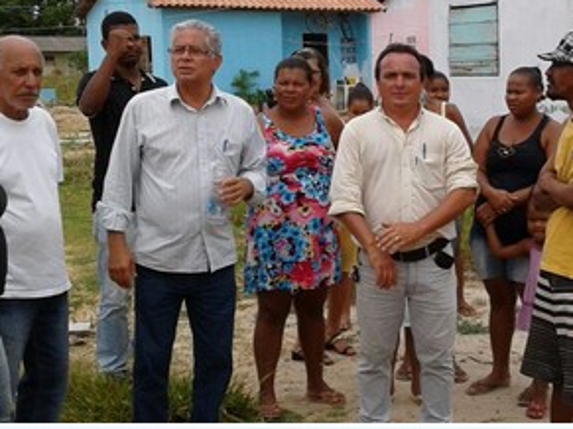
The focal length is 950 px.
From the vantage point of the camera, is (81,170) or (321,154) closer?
(321,154)

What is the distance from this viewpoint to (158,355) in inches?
156

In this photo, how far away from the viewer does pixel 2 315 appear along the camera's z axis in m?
3.63

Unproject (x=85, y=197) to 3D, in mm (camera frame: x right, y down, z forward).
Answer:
(-2744, -237, 13382)

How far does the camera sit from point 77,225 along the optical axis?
11035 mm

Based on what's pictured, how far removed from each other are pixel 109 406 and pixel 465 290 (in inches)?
140

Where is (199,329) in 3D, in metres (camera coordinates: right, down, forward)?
(-0.36, 0.48, 4.02)

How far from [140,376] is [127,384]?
2.55ft

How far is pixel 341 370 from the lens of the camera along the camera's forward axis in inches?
215

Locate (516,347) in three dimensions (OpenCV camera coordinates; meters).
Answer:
(1.41, 0.82, 5.76)

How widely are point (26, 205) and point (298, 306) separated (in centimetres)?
165

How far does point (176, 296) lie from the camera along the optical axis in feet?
13.0

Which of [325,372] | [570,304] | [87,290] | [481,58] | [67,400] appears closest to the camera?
[570,304]

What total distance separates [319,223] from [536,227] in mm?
1060

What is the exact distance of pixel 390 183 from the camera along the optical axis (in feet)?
12.6

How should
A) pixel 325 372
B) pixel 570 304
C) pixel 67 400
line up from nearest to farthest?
pixel 570 304 → pixel 67 400 → pixel 325 372

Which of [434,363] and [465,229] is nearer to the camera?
[434,363]

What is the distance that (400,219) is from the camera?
12.6ft

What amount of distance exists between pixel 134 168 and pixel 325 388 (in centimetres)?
172

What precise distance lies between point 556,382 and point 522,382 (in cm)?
147

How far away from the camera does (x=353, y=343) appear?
5925 millimetres

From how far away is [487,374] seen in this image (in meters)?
5.17

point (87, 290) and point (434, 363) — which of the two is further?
point (87, 290)
